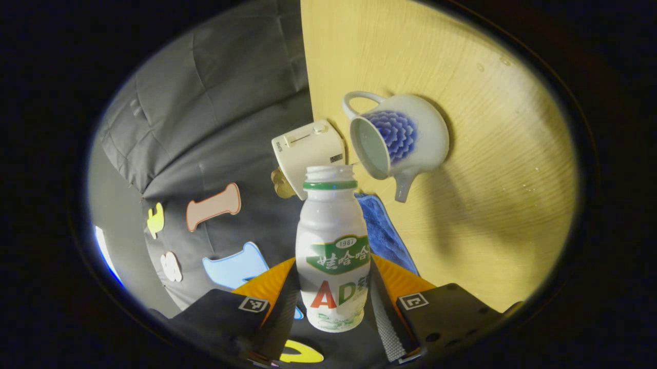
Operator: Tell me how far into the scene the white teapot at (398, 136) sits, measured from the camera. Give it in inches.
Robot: 4.2 inches
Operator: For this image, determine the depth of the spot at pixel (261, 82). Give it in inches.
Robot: 20.3 inches
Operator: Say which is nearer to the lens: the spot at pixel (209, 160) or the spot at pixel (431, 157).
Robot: The spot at pixel (431, 157)
